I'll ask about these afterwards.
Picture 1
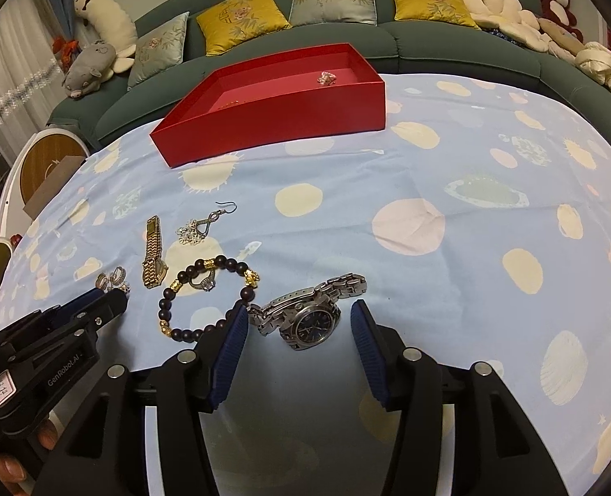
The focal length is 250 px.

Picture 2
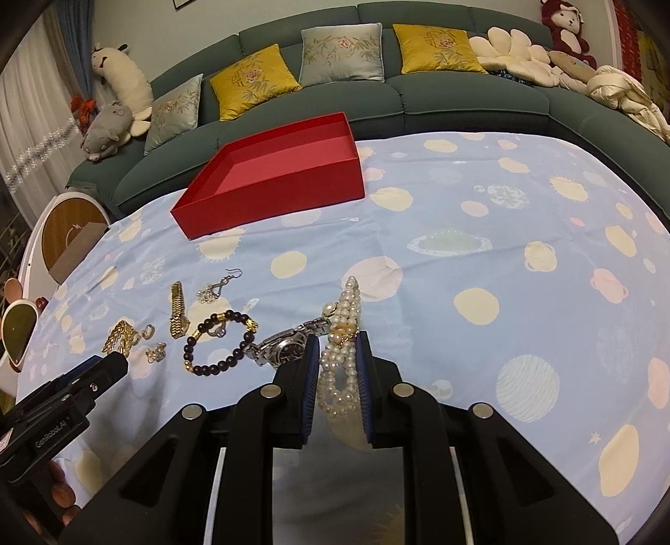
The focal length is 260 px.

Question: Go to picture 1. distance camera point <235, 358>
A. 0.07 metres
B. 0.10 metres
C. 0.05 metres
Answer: B

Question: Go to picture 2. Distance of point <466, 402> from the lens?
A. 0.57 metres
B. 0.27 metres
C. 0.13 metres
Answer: C

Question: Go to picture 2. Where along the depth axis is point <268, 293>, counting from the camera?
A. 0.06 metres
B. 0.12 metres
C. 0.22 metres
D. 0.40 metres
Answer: C

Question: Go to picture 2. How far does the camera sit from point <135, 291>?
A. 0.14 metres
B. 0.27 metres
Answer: B

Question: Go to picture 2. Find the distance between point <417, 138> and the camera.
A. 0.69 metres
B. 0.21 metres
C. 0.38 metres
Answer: C

